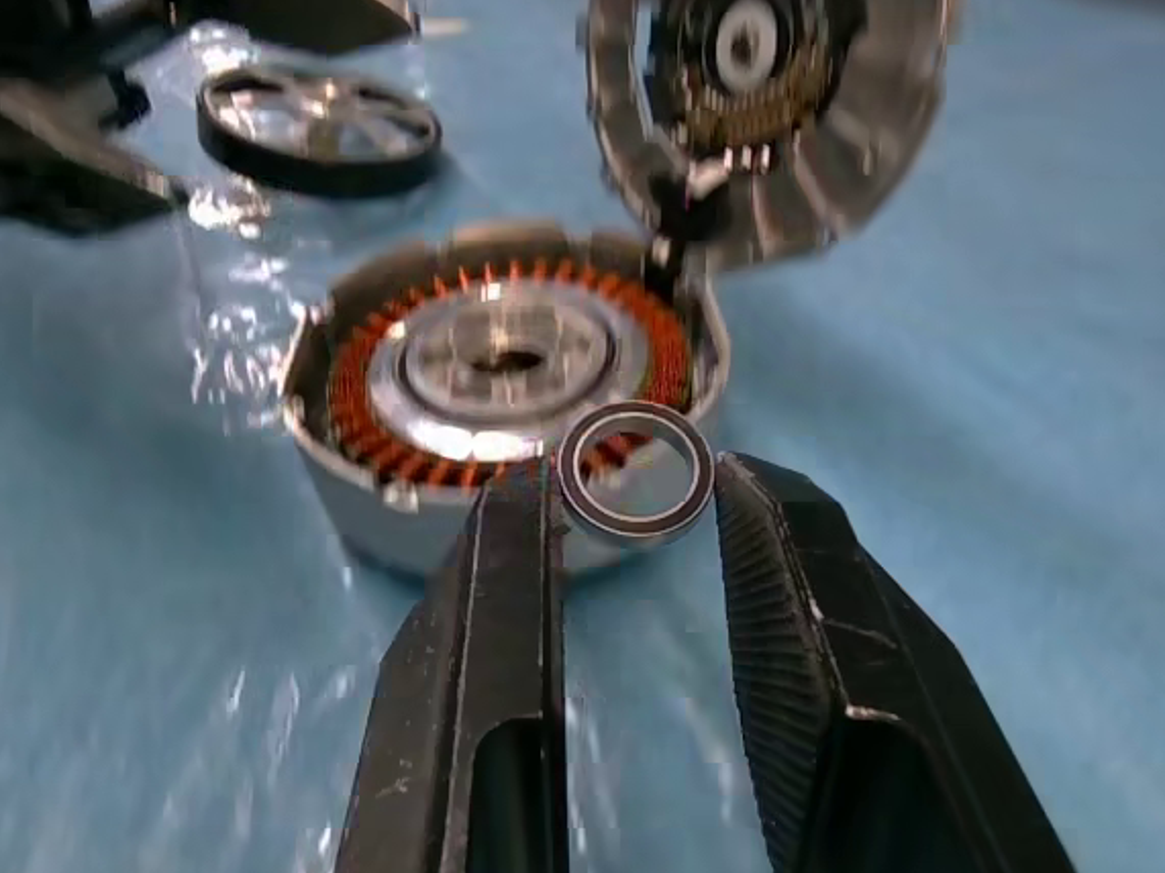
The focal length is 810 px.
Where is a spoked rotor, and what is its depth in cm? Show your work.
Location: (323, 125)
Opposite edges: (196, 115), (440, 150)
Span in the image = √((440 - 196)² + (150 - 115)²) = 246 px
True span ≈ 8.2 cm
Distance from the camera = focal length × true span / span in the image = 810 × 8.2 / 246 = 27.0 cm
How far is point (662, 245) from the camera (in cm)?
18.2
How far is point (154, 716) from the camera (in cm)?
15.6
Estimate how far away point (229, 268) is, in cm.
27.4
